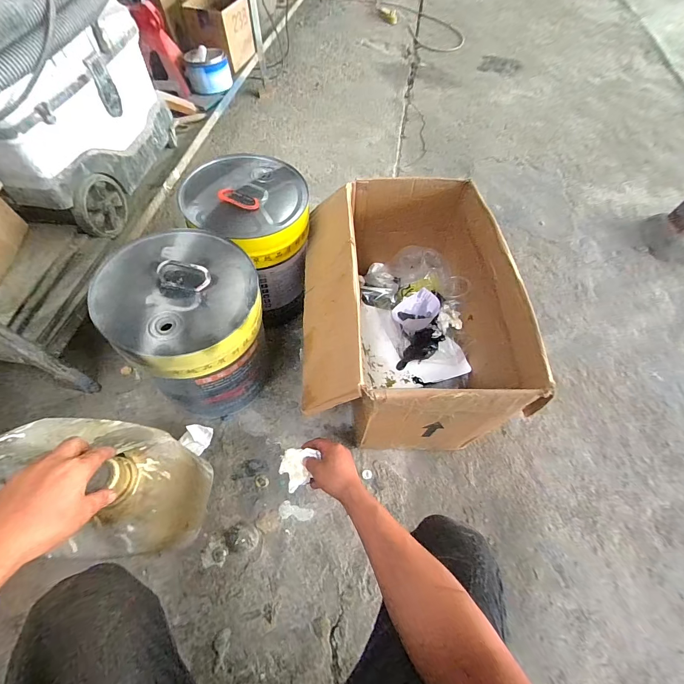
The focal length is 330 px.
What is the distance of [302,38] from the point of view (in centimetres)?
187.7

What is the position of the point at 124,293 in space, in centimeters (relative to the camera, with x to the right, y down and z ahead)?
(-35.9, -8.0, 55.2)

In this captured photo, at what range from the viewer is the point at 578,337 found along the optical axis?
101.6cm

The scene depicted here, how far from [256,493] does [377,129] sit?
1544mm

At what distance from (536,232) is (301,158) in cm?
93.5

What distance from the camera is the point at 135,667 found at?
0.363m

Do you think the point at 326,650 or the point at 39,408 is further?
the point at 39,408

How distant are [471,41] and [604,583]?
266.3 centimetres

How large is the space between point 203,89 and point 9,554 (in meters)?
1.475

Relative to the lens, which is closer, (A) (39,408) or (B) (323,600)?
(B) (323,600)

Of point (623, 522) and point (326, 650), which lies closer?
point (326, 650)

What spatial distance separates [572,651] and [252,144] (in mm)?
1759

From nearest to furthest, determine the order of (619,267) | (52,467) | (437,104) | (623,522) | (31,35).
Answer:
(52,467)
(31,35)
(623,522)
(619,267)
(437,104)

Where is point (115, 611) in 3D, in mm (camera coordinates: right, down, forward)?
(-261, 311, 385)

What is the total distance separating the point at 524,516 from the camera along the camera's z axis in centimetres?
75.3

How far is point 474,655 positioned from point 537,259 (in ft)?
3.694

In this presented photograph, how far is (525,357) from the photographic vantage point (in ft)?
2.000

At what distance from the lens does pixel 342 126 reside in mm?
1491

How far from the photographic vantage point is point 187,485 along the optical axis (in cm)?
55.8

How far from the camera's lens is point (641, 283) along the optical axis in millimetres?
1170

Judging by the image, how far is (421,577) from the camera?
39.0 cm

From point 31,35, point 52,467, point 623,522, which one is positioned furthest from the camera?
point 623,522

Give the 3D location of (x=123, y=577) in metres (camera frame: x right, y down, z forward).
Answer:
(-0.280, 0.301, 0.427)
